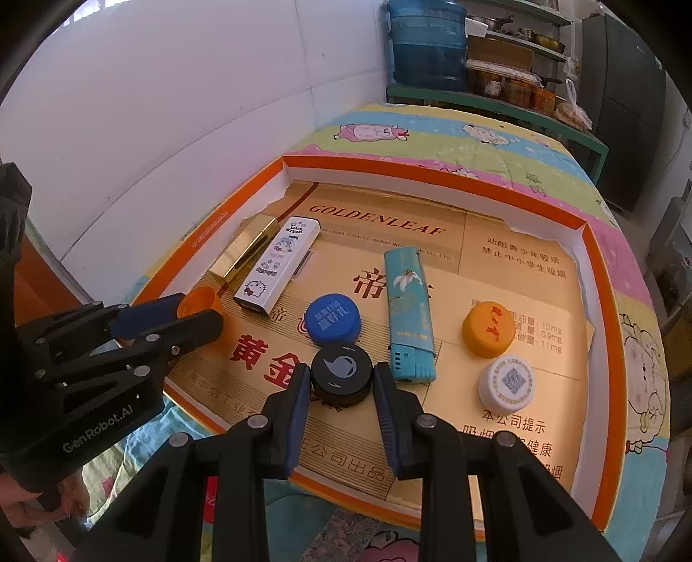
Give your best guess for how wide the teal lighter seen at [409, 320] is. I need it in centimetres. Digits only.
2.2

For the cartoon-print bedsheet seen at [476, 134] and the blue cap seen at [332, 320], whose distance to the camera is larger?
cartoon-print bedsheet

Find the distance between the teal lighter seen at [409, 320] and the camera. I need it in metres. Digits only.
0.133

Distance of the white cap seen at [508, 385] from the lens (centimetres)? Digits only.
10.5

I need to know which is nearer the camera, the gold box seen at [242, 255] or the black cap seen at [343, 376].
black cap

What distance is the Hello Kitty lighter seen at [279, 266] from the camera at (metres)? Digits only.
0.166

